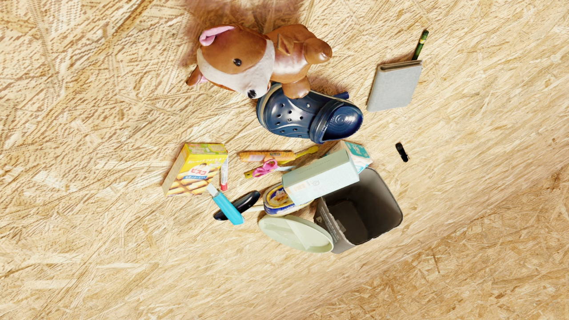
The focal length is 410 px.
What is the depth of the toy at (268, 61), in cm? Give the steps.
Opposite edges: (197, 56), (332, 56)
True size across the view ≈ 20.1 cm
Size in pixels = 332 − 197 = 135 px
Depth = focal length × true size ÷ size in pixels = 410 × 20.1 ÷ 135 = 61.0 cm
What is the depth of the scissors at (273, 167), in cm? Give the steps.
Opposite edges: (252, 175), (294, 166)
True size across the view ≈ 10.1 cm
Size in pixels = √((294 − 252)² + (175 − 166)²) = 43 px
Depth = focal length × true size ÷ size in pixels = 410 × 10.1 ÷ 43 = 96.3 cm
